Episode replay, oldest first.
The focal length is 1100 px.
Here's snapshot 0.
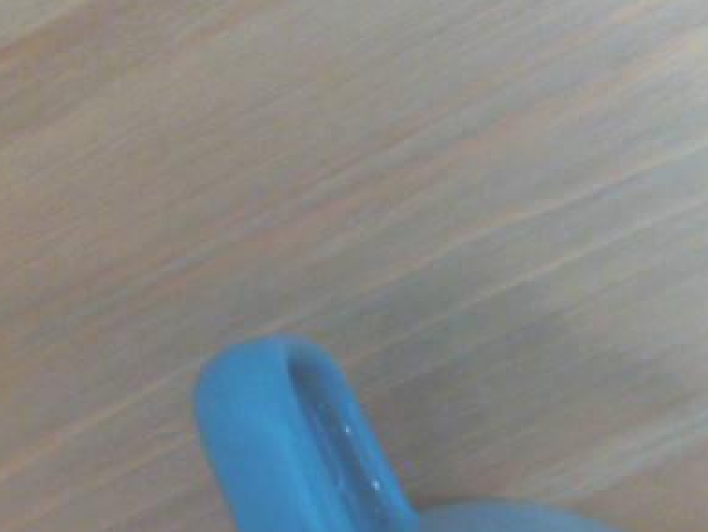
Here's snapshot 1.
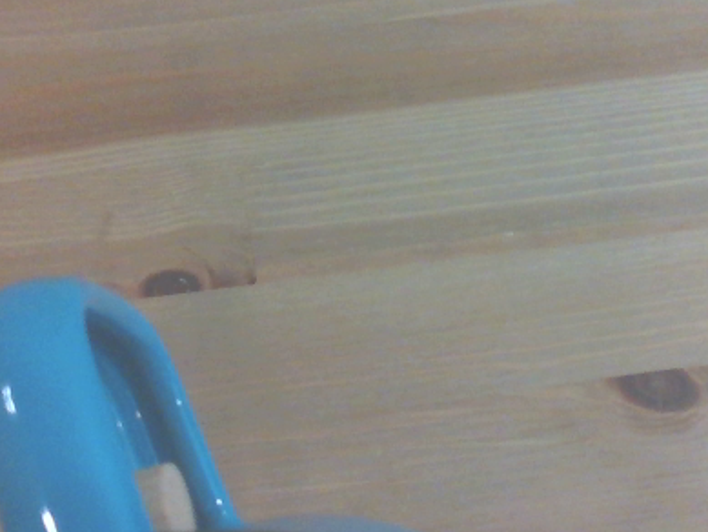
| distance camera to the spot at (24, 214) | 36.9 cm |
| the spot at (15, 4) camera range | 40.0 cm |
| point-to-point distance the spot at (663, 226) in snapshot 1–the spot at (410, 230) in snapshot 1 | 8.5 cm |
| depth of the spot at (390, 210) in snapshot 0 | 17.3 cm |
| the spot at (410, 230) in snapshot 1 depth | 36.7 cm |
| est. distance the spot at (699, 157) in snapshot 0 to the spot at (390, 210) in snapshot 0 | 4.8 cm |
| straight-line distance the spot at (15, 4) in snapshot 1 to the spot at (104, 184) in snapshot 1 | 7.9 cm |
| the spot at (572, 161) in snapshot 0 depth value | 17.0 cm |
